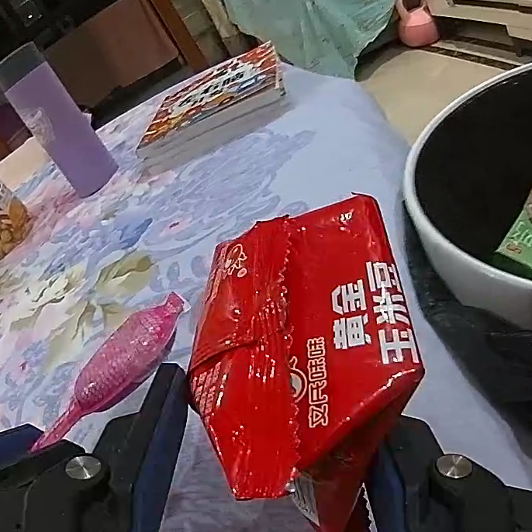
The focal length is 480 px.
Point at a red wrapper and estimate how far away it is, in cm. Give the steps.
Pixel: (306, 359)
Edge pixels: (201, 416), (418, 355)
Size in pixels = sqrt((418 - 201)^2 + (416 - 355)^2) = 225 px
True size: about 4.3 cm
Depth = focal length * true size / size in pixels = 480 * 4.3 / 225 = 9.2 cm
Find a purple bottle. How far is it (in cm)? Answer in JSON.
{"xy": [26, 79], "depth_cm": 46.3}
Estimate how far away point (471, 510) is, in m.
0.06
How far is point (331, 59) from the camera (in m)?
1.76
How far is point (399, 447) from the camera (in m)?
0.08
